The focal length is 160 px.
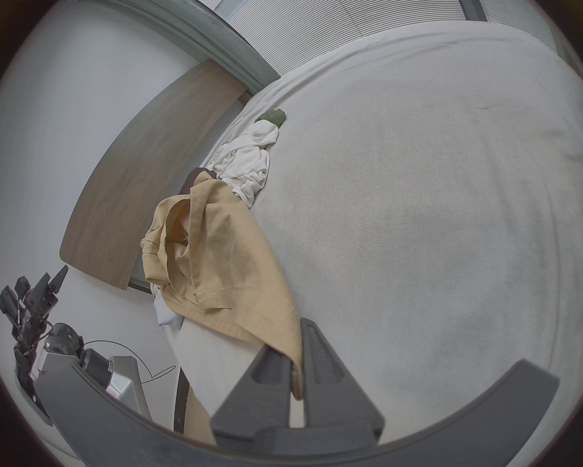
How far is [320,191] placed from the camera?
7.31 inches

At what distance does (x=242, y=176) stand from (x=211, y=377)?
1.048 ft

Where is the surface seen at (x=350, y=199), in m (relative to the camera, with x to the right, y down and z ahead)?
(0.058, -0.034, 0.155)

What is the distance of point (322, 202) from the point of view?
17.6cm

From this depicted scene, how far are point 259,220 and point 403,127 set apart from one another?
22.3cm

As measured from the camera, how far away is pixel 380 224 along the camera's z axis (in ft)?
0.413

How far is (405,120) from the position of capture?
0.145 metres

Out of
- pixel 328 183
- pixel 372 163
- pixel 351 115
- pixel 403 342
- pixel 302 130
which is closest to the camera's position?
pixel 403 342

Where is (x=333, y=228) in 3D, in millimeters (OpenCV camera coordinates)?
(40, -5, 153)

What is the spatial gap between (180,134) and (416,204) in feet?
3.496

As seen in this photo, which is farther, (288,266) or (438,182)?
(288,266)

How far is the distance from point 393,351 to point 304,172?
0.218m

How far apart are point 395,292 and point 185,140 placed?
42.16 inches

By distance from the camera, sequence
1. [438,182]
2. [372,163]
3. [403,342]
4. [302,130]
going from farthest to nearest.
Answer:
[302,130] → [372,163] → [438,182] → [403,342]

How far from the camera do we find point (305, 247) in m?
0.164

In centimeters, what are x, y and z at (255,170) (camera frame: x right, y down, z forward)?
(-6.3, -11.0, 27.5)

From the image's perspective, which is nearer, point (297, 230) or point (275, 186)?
point (297, 230)

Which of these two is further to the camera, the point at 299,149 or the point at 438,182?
the point at 299,149

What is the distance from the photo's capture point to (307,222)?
0.583ft

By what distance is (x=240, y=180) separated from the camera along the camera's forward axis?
287 millimetres

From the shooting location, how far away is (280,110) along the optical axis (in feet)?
1.169

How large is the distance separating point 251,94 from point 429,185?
143.0 cm

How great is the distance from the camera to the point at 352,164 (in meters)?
0.172
